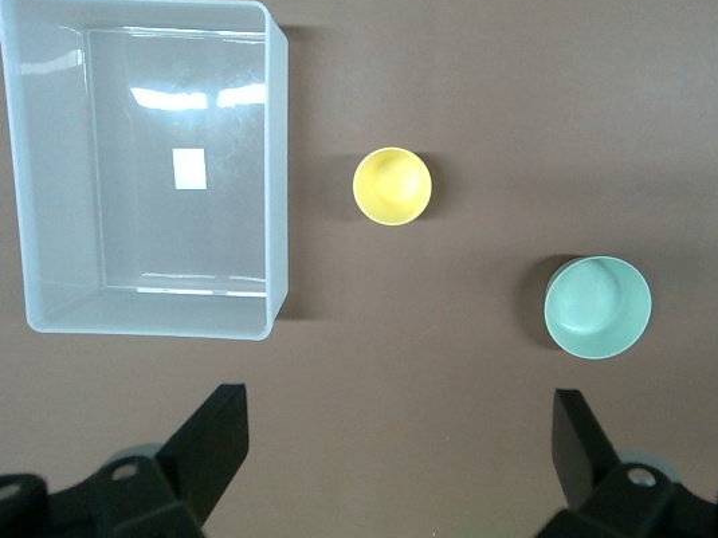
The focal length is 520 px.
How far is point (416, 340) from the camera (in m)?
0.62
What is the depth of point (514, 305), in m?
0.62
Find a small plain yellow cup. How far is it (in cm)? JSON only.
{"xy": [392, 183], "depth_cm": 58.9}
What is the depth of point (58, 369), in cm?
62.1
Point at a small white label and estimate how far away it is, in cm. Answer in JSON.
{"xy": [189, 161], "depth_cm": 58.4}
